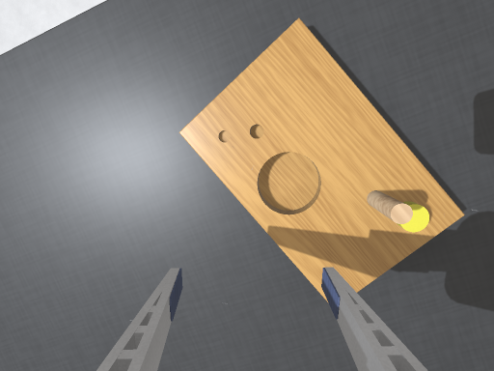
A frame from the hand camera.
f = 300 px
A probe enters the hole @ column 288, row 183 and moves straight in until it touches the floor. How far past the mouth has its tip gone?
0.5 inches.
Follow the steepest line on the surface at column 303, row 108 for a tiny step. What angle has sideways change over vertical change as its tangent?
90°.
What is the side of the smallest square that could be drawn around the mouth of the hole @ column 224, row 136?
0.3 inches.
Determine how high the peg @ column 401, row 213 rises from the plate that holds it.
1.6 inches.
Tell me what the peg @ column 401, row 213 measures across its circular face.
0.4 inches.
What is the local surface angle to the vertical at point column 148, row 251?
90°.
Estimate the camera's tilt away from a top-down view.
10°.
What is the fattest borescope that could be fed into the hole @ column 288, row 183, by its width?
1.6 inches.
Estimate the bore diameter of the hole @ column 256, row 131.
0.4 inches.
